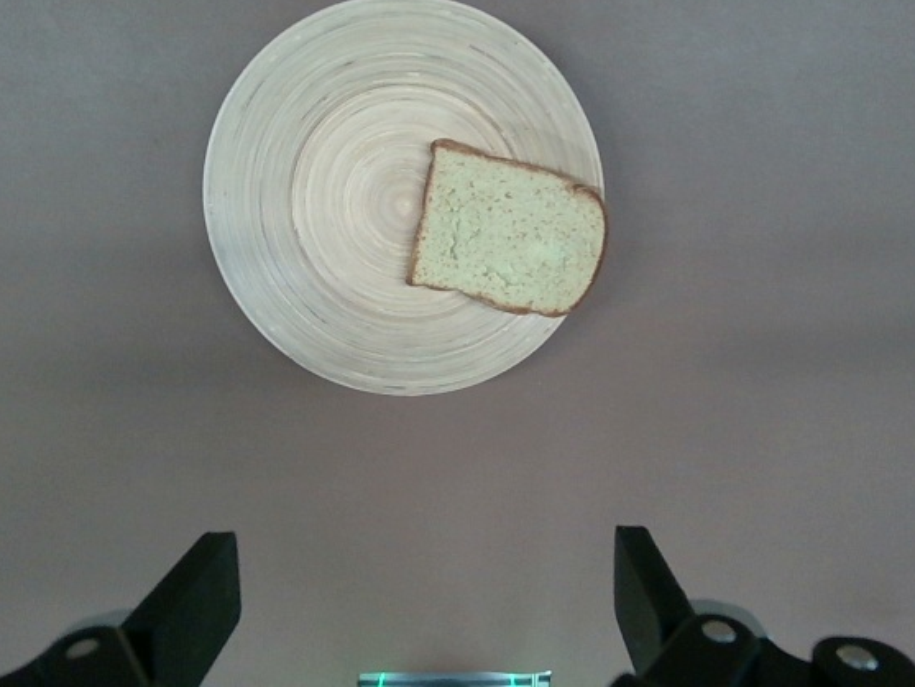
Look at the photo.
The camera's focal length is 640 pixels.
TCP correction for the bread: Right: 2 in, up: 3 in
lateral move to align with the plate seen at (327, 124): Left: 4 in
the bread offset from the jaw tips along pointing direction: 13 in
the plate ahead of fingertips along the gripper's pointing direction: 13 in
